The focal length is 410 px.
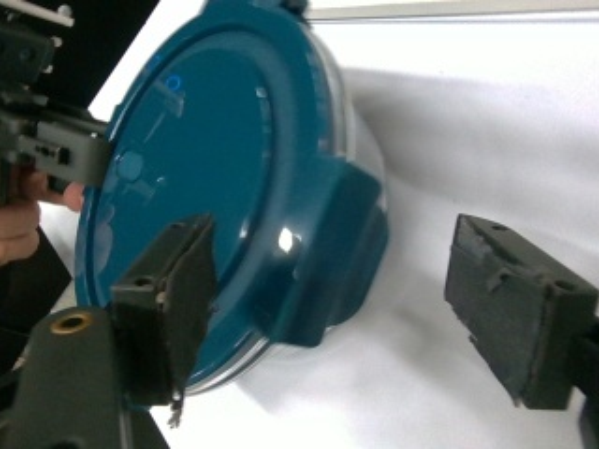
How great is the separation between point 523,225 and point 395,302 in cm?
5.4

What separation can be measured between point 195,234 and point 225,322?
45 millimetres

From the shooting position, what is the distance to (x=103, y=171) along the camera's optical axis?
195mm

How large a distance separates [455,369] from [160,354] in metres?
0.108

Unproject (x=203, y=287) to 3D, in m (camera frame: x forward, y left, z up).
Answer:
(0.089, 0.021, -0.014)

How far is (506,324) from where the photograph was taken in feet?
0.255

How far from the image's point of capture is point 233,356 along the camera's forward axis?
0.122m

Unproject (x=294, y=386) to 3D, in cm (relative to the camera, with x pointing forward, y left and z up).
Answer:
(17.3, 0.2, -6.9)

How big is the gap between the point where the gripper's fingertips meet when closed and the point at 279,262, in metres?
0.013

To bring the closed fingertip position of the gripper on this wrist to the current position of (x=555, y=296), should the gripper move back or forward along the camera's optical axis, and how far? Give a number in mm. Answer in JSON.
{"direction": "back", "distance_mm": 46}

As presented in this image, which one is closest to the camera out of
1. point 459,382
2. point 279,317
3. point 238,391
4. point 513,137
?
point 279,317

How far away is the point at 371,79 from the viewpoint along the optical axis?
0.218m

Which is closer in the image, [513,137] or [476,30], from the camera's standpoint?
[513,137]

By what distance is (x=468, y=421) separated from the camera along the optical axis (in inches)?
5.18

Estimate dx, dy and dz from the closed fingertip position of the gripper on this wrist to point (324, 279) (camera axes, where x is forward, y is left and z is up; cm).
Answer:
(0.2, -0.1, -0.9)

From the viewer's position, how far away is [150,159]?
0.174m

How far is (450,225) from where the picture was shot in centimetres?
16.1

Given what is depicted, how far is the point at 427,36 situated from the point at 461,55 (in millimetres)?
26

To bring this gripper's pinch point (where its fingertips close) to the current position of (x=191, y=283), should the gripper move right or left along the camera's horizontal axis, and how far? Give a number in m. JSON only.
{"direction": "left", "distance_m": 0.028}

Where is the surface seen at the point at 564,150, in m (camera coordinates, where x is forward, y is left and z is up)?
(0.147, -0.095, 0.027)

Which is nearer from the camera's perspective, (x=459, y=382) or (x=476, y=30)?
(x=459, y=382)

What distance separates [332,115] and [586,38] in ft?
0.383

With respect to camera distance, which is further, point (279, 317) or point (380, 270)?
point (380, 270)

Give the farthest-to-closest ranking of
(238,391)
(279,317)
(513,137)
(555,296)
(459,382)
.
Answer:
(238,391), (513,137), (459,382), (279,317), (555,296)

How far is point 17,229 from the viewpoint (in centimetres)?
25.0

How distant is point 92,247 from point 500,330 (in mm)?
178

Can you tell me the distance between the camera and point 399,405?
0.478 ft
